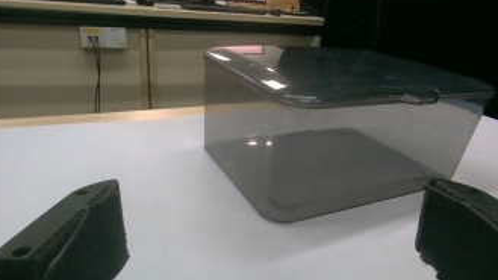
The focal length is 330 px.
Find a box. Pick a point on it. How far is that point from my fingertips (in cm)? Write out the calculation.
Where the fingertips would meet: pixel (265, 194), depth ≈ 11.4 cm
Box: pixel (341, 133), depth ≈ 23.6 cm
Forward = object depth - fingertip depth = 23.6 - 11.4 = 12.2 cm
Right of the fingertips ≈ 6.4 cm
Down from the fingertips ≈ -3.5 cm
Distance = √(forward² + right² + down²) = √(12.2² + 6.4² + (-3.5)²) = 14.2 cm
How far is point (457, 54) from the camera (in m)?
1.184
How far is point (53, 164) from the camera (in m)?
0.308
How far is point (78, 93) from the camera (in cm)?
135.8
